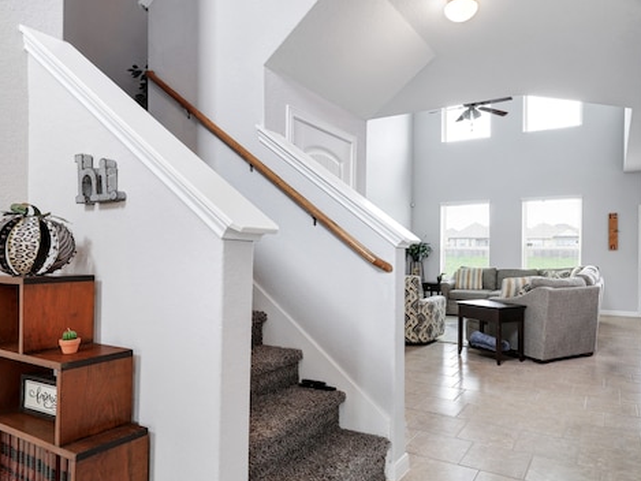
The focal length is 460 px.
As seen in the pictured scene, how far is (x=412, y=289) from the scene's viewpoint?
5.49m

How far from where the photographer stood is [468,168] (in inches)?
384

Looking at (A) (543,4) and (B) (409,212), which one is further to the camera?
(B) (409,212)

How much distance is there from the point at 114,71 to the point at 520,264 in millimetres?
7796

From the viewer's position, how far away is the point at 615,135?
8.20 meters

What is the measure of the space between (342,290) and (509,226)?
7.68 m

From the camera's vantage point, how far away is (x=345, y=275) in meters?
2.53

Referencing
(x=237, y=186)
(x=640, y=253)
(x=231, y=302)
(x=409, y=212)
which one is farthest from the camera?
(x=409, y=212)

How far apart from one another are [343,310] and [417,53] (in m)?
2.48

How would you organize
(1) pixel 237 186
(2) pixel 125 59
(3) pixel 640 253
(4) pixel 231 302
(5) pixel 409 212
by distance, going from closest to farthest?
(4) pixel 231 302 < (1) pixel 237 186 < (2) pixel 125 59 < (3) pixel 640 253 < (5) pixel 409 212

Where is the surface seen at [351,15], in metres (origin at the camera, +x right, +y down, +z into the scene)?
(0.23, -1.58, 3.26)

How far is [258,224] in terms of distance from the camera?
1.43m

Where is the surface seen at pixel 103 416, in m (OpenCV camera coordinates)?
(-0.68, 0.56, 1.50)

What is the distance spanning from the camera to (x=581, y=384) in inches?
157

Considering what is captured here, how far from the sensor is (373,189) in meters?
9.09

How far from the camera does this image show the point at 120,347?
161 cm

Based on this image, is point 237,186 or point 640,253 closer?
point 237,186

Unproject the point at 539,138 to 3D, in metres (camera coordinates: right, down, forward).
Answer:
(4.37, -2.03, 8.95)

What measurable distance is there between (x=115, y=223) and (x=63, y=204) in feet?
1.13

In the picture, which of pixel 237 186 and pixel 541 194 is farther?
pixel 541 194

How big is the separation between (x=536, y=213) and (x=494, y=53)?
6.15 metres

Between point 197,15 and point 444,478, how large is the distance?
3455mm

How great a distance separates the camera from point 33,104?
196 cm
